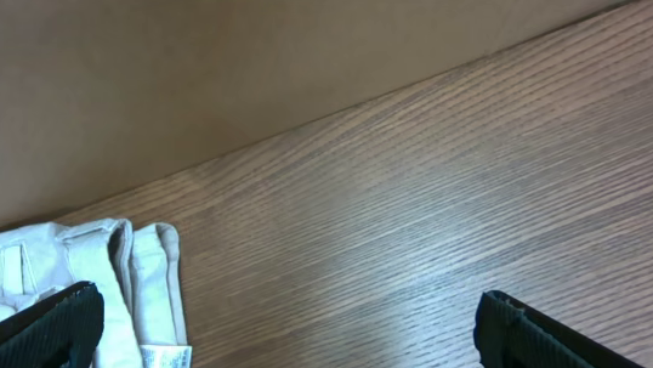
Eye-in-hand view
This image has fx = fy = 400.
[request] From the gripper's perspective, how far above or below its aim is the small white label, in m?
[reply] 0.188 metres down
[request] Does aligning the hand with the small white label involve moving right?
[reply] no
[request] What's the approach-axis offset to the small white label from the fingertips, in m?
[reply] approximately 0.131 metres
